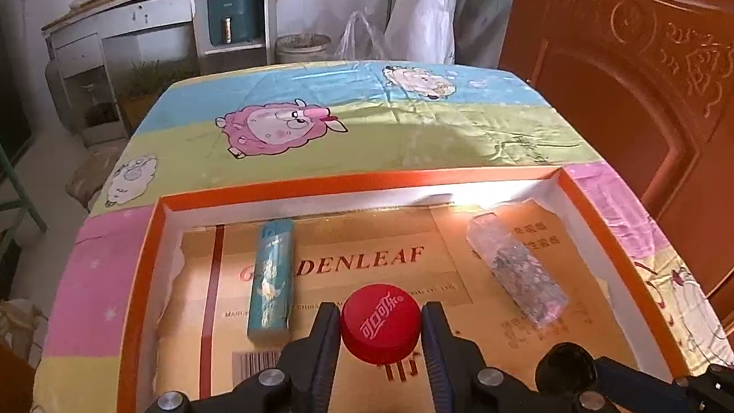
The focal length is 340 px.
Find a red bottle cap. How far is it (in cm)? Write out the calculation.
Location: (380, 321)
Edges: (381, 283), (381, 364)
Span in pixels = 364 - 283 = 81 px
Real span ≈ 3.0 cm
Distance = focal length · real span / span in pixels = 340 · 3.0 / 81 = 12.6 cm
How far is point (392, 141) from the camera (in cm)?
30.5
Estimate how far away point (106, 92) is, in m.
1.208
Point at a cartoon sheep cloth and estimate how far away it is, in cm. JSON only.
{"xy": [273, 127], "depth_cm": 31.1}
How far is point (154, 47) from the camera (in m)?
1.313
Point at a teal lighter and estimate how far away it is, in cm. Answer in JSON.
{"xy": [273, 275], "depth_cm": 17.6}
